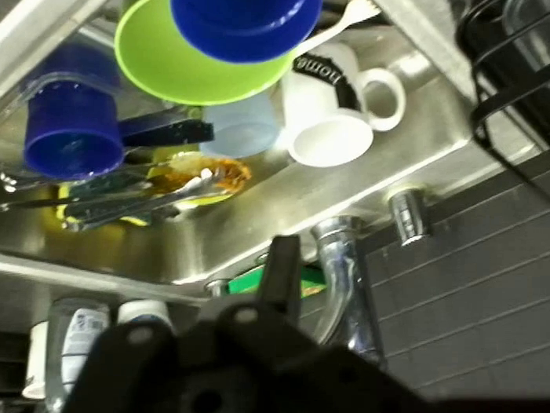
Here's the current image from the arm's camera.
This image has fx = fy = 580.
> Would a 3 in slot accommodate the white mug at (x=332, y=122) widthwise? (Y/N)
N
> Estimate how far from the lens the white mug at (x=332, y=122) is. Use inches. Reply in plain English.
About 22.4 in from the camera.
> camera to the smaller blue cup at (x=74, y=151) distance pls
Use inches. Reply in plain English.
The smaller blue cup at (x=74, y=151) sits about 19.6 in away.
